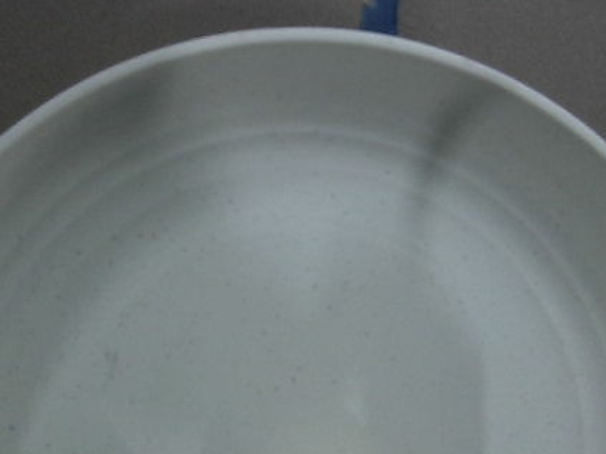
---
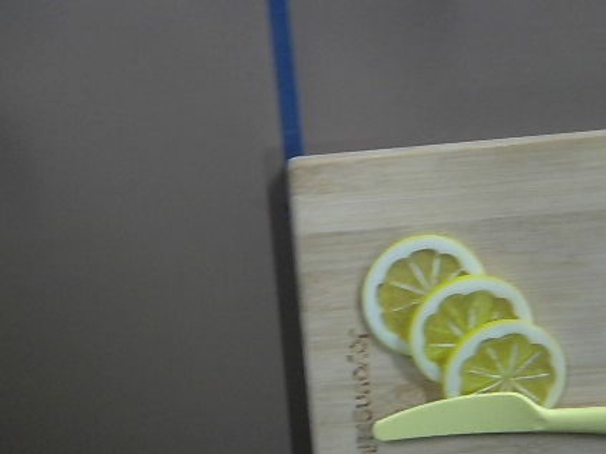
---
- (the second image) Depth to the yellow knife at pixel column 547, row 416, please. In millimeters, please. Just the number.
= 323
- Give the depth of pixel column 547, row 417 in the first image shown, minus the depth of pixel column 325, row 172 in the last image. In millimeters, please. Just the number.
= -132
